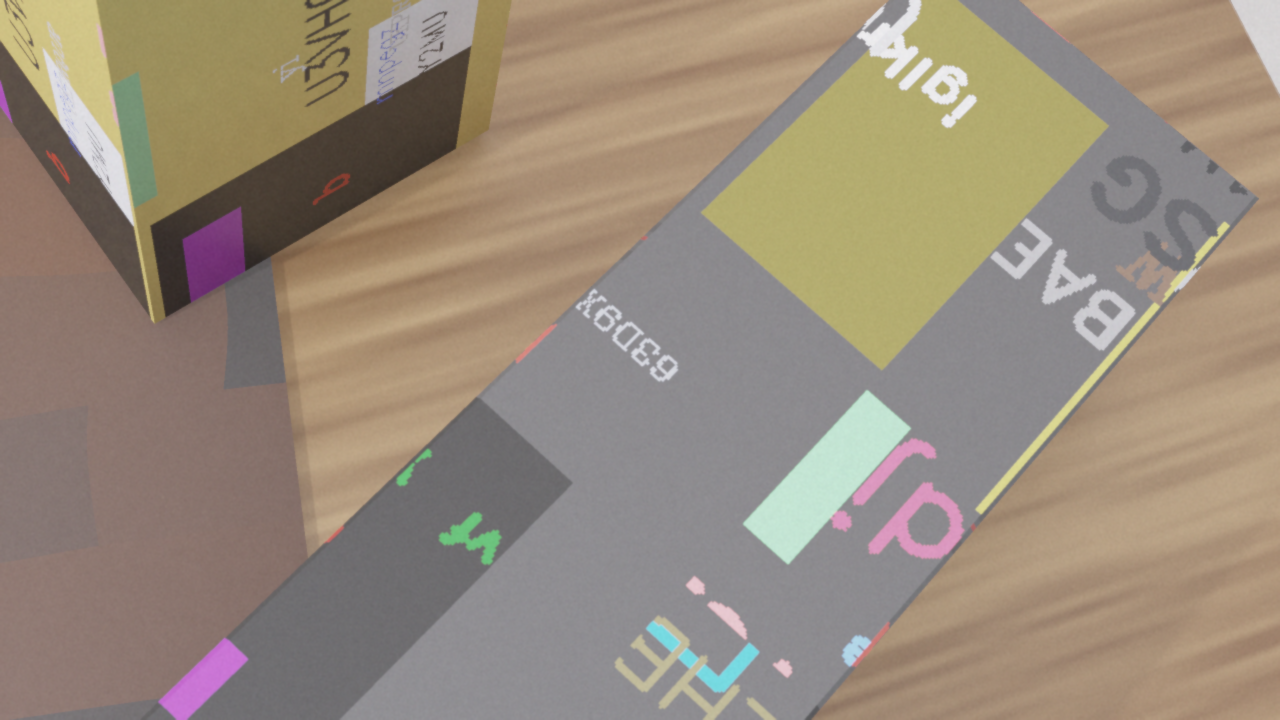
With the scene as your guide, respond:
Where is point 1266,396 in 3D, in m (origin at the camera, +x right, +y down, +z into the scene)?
(0.124, 0.007, 0.384)

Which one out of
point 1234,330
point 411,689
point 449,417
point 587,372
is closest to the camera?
point 411,689

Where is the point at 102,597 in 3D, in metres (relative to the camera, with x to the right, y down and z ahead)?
(-0.092, 0.040, 0.331)

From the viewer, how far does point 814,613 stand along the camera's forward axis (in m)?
0.28

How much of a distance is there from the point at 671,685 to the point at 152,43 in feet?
0.38

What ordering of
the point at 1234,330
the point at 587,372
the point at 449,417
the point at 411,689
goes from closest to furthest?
the point at 411,689 < the point at 587,372 < the point at 449,417 < the point at 1234,330

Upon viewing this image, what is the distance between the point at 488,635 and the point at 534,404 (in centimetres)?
3.5

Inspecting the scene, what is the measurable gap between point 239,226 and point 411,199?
0.137 ft

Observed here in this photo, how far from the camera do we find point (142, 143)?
0.29 meters

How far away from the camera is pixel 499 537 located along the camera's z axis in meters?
0.28

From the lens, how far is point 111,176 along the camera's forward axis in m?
0.31

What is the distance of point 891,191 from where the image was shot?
1.014 ft

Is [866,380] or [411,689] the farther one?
[866,380]

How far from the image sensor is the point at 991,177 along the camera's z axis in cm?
31.3

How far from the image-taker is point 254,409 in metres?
0.35

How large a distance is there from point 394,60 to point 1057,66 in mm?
110

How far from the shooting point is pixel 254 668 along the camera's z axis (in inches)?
10.43

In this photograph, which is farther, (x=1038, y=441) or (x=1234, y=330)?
(x=1234, y=330)

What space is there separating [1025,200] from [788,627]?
83 millimetres

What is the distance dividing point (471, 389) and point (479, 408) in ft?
0.24

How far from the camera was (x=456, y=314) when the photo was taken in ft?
1.19

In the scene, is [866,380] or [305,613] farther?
[866,380]

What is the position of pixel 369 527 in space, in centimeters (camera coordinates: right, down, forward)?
(-3.8, 2.4, 27.5)
